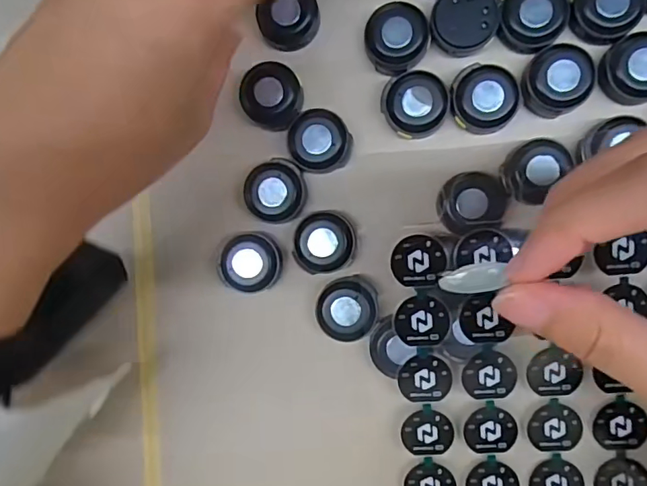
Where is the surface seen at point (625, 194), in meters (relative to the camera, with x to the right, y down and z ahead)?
(0.073, -0.012, 0.122)

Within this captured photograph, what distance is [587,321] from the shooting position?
0.451 feet

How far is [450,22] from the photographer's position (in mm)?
226

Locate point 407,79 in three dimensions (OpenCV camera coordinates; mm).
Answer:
(38, -75, 231)

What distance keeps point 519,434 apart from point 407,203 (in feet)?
0.39

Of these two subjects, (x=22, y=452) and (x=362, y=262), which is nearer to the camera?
(x=22, y=452)

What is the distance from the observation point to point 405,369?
232 mm

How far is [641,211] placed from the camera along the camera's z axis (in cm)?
12.1

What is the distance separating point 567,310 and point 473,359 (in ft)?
0.31

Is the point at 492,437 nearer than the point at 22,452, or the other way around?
the point at 22,452

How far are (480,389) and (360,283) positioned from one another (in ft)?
0.24

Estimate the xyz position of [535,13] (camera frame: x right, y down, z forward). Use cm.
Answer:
(9.3, -10.0, 22.1)

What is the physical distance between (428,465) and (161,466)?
0.14 metres

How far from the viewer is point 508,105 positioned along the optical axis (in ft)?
0.74

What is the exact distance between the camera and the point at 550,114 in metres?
0.23

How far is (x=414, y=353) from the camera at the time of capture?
0.23 meters

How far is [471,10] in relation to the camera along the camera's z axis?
0.23 m

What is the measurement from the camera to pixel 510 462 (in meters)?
0.24

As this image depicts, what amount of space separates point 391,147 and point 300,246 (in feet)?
0.21

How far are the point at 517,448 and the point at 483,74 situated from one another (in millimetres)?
172
